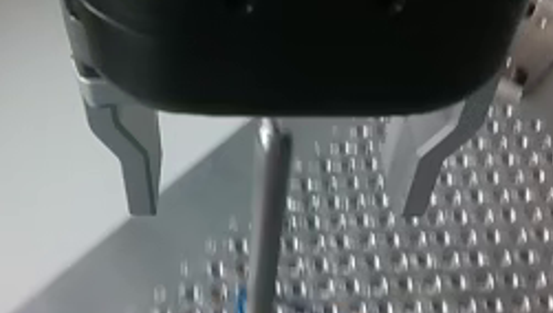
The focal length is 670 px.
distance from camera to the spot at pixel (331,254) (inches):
15
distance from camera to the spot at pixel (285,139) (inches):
8
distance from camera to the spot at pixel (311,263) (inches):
14
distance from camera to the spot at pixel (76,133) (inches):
17
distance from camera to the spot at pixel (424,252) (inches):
15
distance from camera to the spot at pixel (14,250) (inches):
14
